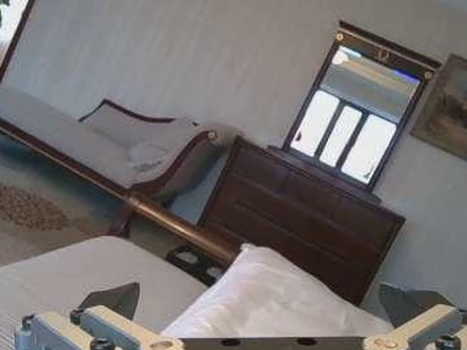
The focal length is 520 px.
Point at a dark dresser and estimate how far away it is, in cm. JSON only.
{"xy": [276, 201], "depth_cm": 330.5}
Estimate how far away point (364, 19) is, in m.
3.608
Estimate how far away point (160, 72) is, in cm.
394.4
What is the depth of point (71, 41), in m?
4.102
